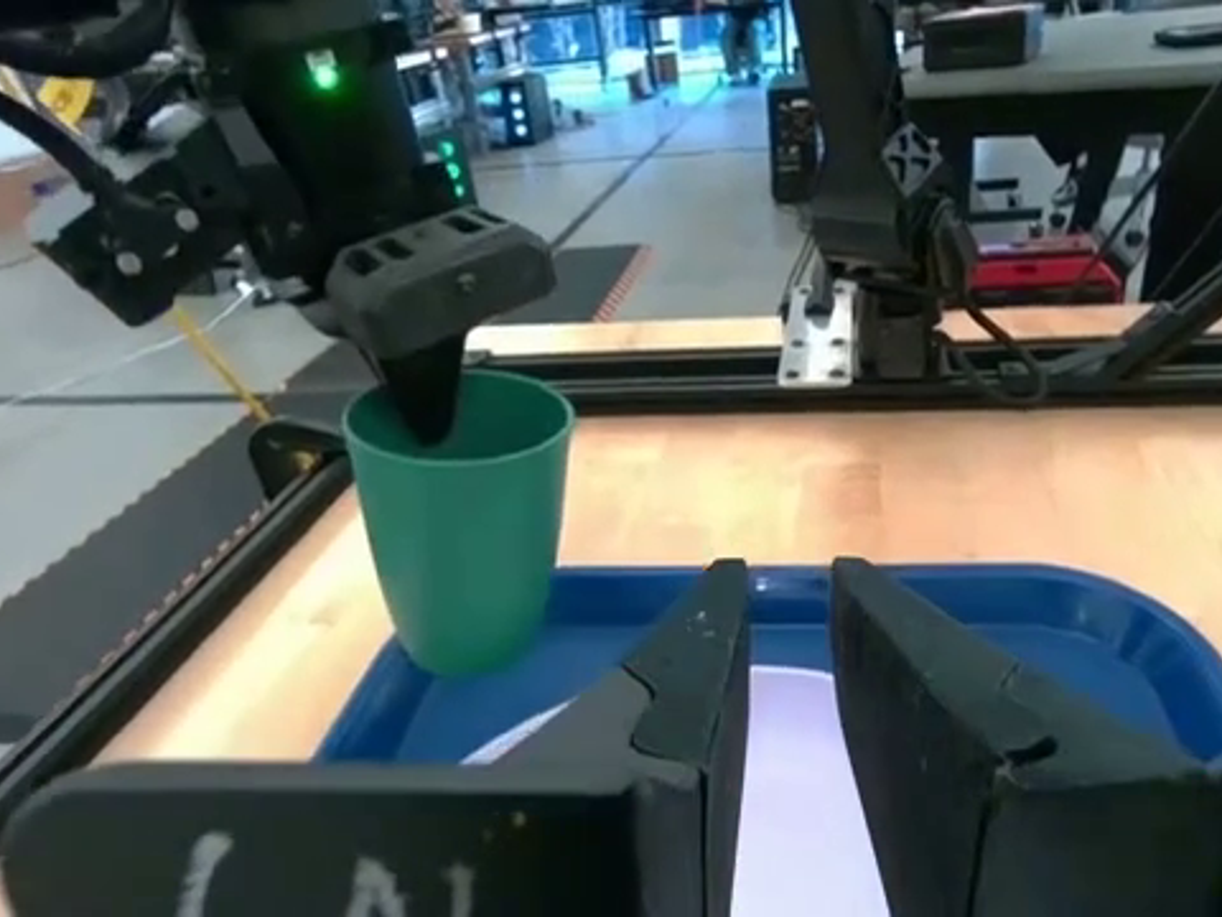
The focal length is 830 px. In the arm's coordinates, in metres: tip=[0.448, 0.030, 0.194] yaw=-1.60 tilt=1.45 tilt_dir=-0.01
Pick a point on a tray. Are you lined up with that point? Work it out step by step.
Tray: pixel (1067, 620)
Where the gripper would land if lowered vertically: below the picture
Gap right in the picture ≈ 0.132 m
Gap up in the picture ≈ 0.209 m
Picture right, in the arm's axes = (cos(yaw), sin(yaw)) = (cos(-1.60), sin(-1.60)) = (-0.029, -1.000)
Picture up, in the arm's axes = (-sin(yaw), cos(yaw)) = (1.000, -0.029)
Move = gap right × picture right + gap up × picture up = 0.132 × (-0.029, -1.000) + 0.209 × (1.000, -0.029) = (0.205, -0.138) m
New position = tip + move = (0.448, 0.030) + (0.205, -0.138) = (0.653, -0.108) m
Length of the move = √(0.205² + (-0.138)²) = 0.247 m
Lined up (within 0.02 m)? 0.247 ≥ 0.02, so no
